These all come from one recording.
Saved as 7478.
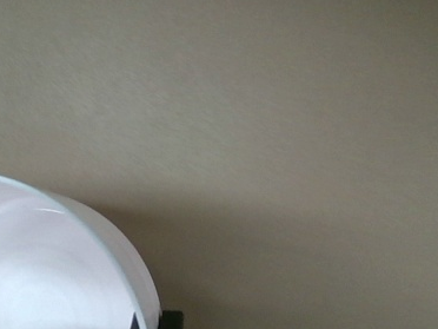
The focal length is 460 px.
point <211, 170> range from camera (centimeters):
25.0
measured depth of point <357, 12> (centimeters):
26.1
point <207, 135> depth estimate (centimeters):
25.0
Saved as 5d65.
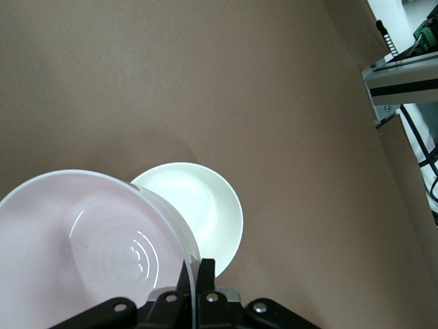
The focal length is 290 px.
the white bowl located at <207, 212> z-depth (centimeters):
28.7
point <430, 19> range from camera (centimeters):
37.5
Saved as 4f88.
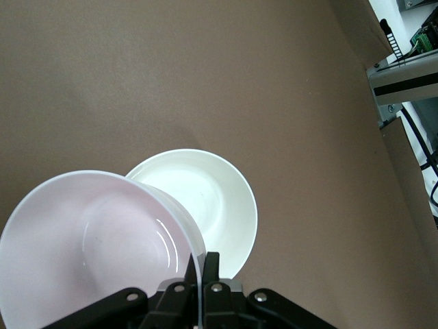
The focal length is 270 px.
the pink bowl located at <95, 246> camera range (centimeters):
18.4
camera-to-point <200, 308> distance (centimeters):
12.3
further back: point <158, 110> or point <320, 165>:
point <320, 165>
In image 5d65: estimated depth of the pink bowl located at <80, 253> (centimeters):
18.6
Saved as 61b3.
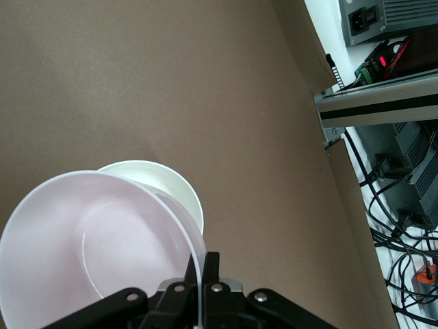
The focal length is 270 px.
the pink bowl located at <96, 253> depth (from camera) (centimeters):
18.6
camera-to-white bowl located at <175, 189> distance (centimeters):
24.2
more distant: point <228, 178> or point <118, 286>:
point <228, 178>
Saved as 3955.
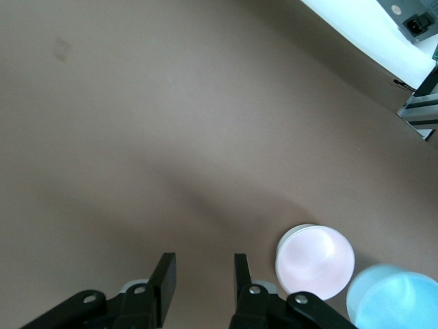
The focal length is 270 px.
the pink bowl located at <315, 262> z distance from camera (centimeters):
43.4
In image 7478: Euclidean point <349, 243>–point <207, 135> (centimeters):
9.9
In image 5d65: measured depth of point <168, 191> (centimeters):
27.7
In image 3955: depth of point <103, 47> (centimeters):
40.6
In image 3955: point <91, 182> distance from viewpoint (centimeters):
42.5
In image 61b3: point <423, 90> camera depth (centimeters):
24.5
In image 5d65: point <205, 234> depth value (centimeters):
28.8
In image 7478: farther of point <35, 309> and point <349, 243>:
point <349, 243>
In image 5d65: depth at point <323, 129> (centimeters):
34.2
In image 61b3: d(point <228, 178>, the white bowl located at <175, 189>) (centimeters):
8.4
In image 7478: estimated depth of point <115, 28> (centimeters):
24.3
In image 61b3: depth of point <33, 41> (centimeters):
22.1
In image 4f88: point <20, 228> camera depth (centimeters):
14.4
